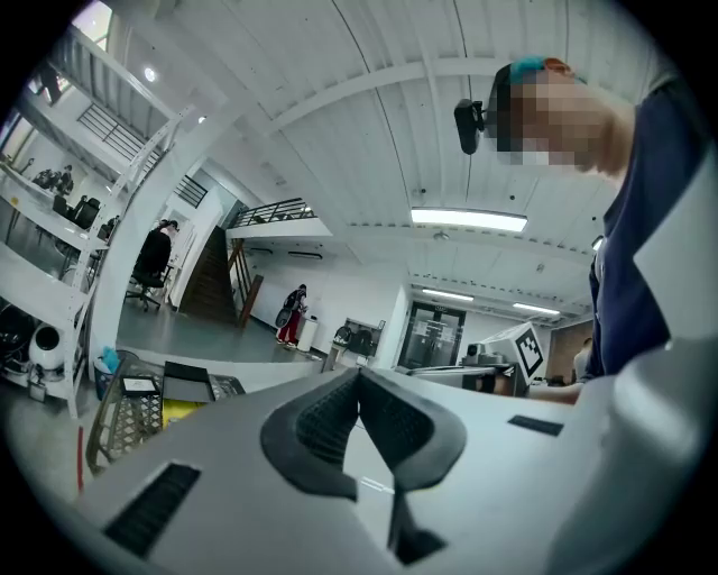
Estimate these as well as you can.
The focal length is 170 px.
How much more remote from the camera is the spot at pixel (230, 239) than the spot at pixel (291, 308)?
Depth difference is 1.56 m.
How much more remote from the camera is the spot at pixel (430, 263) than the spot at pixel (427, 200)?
Depth difference is 1.48 m.
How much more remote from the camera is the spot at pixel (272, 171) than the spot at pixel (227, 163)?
Depth difference is 1.29 m.
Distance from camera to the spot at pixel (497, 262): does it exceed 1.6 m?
yes
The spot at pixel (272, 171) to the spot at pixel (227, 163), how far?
About 1.84 m, straight-line.
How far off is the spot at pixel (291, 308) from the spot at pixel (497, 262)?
The distance is about 4.22 m.
